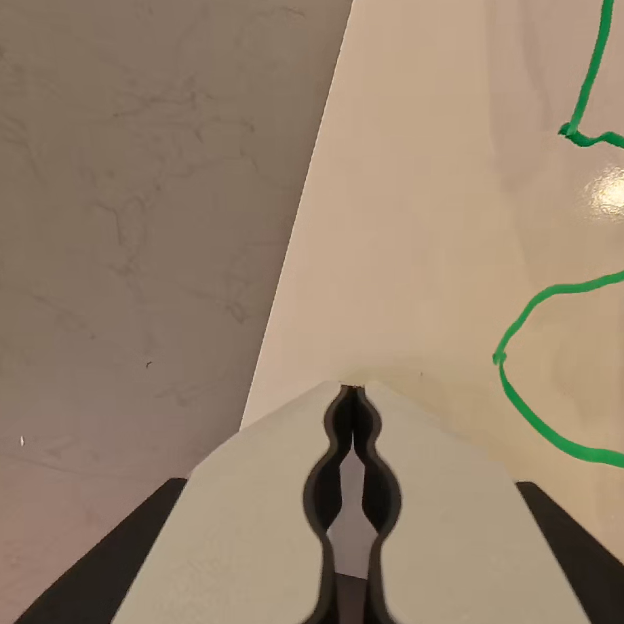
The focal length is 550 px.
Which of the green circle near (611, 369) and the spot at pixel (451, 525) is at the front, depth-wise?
spot at pixel (451, 525)
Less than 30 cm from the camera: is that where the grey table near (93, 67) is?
Yep.
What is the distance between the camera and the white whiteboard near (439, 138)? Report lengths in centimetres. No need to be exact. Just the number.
15
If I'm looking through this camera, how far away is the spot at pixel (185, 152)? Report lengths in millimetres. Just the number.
149
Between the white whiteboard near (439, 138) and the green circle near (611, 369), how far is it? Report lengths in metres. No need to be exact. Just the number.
0.08
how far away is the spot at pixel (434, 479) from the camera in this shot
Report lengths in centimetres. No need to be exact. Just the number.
9
